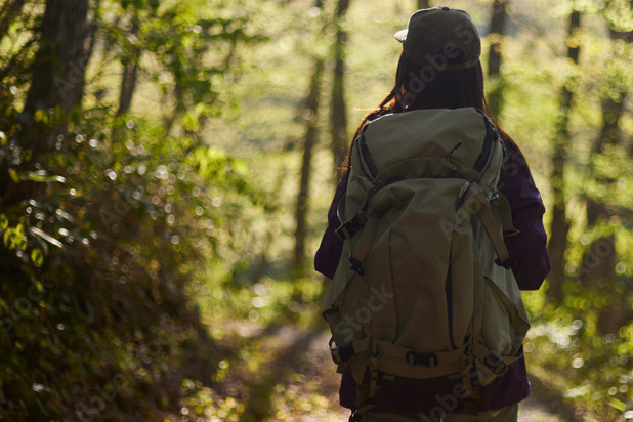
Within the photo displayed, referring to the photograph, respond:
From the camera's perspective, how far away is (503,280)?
76.7 inches

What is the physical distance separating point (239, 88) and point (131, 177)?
615 centimetres

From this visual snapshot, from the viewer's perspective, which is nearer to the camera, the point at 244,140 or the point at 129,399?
the point at 129,399

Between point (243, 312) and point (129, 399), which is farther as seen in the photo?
point (243, 312)

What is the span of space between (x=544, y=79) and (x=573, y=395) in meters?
6.31

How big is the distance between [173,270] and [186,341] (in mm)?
685

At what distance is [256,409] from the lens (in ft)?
19.3

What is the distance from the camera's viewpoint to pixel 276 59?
1588cm

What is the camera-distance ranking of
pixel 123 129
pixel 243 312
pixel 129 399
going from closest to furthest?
pixel 129 399, pixel 123 129, pixel 243 312

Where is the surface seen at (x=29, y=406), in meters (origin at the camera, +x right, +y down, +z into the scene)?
(-1.64, 1.13, 4.04)

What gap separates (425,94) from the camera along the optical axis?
221 centimetres

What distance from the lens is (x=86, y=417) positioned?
4.41 metres

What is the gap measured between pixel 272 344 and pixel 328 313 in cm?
791

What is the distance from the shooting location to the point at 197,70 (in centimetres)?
541

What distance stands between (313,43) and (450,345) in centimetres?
1156

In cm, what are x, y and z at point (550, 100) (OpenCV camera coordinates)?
(473, -223, 1312)

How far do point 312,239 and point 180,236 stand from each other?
47.5ft

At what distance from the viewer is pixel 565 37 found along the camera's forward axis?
1427 cm

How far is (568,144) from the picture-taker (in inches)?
506

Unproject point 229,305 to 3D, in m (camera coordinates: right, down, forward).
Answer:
(-1.46, 1.62, 11.64)

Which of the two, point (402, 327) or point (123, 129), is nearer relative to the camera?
point (402, 327)

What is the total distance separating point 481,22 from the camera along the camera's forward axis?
1758 cm

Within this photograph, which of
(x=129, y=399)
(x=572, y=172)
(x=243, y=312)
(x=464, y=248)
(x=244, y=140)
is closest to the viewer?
(x=464, y=248)
